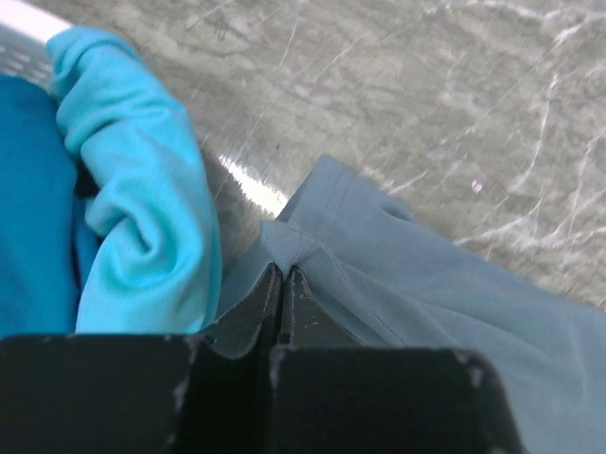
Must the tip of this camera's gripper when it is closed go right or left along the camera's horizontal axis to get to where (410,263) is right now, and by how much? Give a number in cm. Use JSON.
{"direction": "right", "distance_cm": 7.0}

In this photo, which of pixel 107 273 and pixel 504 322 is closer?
pixel 107 273

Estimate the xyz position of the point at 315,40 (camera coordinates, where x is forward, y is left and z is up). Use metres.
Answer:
(0.234, -0.009, 0.120)

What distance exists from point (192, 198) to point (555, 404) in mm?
241

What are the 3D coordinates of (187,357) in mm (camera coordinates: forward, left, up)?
(34, 11, -12)

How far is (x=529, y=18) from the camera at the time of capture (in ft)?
0.790

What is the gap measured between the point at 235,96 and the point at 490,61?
6.54 inches

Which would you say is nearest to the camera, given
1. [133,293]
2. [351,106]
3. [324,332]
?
[324,332]

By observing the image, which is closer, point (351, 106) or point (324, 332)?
point (324, 332)

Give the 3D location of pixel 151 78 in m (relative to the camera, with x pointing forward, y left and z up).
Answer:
(0.141, 0.057, 0.058)

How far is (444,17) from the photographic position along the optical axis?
23.9 centimetres

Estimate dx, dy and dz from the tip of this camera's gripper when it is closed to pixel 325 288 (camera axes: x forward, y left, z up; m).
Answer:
(0.052, -0.019, -0.014)

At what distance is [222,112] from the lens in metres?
0.230

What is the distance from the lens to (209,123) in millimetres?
229

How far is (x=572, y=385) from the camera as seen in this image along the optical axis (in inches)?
8.70

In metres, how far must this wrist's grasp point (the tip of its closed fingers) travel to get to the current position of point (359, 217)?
0.087

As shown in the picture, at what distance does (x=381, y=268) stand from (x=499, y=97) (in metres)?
0.137

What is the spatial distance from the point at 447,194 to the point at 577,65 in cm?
12.4

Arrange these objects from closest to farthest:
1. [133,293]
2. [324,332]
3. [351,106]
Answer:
1. [324,332]
2. [133,293]
3. [351,106]

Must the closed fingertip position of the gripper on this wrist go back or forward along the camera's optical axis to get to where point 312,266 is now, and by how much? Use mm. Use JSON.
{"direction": "forward", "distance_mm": 45}

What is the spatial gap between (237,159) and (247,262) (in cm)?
6.4

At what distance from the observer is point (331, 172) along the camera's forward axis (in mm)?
230

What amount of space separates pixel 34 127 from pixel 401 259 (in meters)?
0.189

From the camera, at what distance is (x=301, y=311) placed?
0.313 feet

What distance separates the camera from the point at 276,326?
91 millimetres

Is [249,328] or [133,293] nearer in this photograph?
[249,328]

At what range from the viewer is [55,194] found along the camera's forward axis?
0.143m
